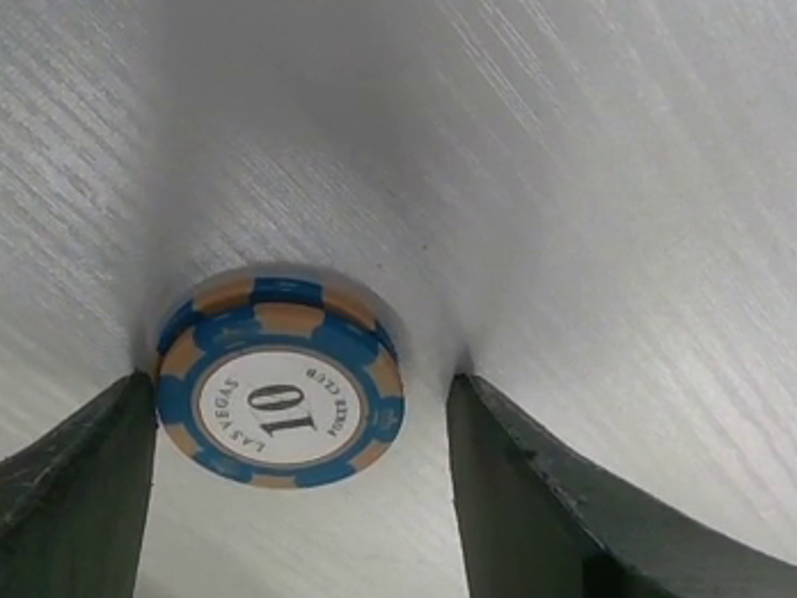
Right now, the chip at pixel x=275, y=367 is 18 mm from the gripper tips.
